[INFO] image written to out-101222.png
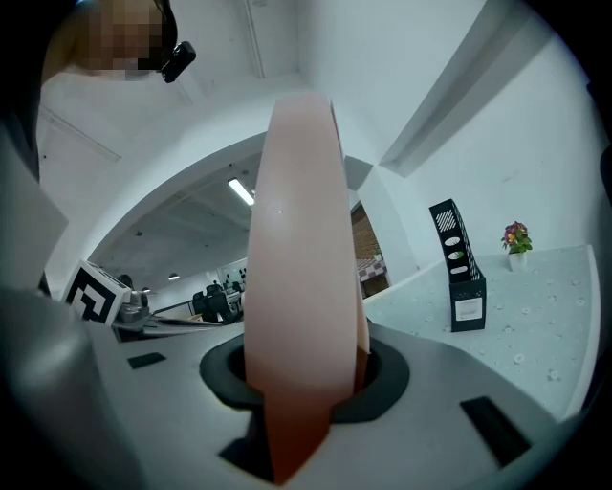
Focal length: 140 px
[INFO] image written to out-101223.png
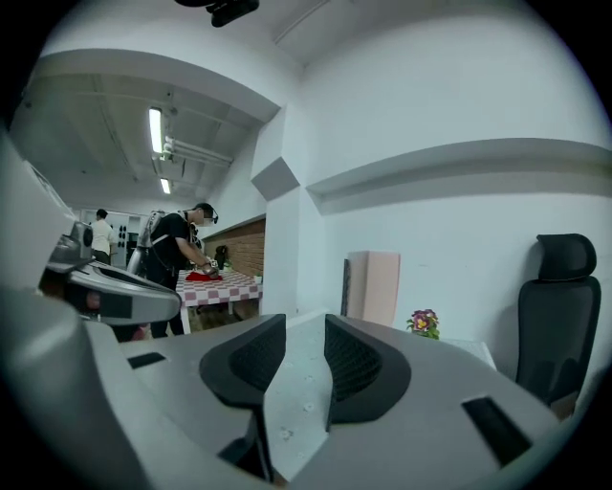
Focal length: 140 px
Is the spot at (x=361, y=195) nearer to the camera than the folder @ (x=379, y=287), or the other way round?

The folder @ (x=379, y=287)

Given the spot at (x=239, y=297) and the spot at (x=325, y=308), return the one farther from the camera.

The spot at (x=239, y=297)

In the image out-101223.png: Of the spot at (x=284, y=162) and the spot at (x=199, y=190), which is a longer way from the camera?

The spot at (x=199, y=190)

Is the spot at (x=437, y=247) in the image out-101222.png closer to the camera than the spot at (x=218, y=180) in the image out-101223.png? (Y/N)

Y

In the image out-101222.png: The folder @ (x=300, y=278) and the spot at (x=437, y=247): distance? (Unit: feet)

3.6 ft

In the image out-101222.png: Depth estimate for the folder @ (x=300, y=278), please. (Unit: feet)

0.2 ft

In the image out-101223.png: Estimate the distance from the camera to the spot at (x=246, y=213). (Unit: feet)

5.2 ft

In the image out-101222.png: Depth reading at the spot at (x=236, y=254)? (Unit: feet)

16.4 ft

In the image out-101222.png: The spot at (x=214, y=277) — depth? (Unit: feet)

16.0 ft

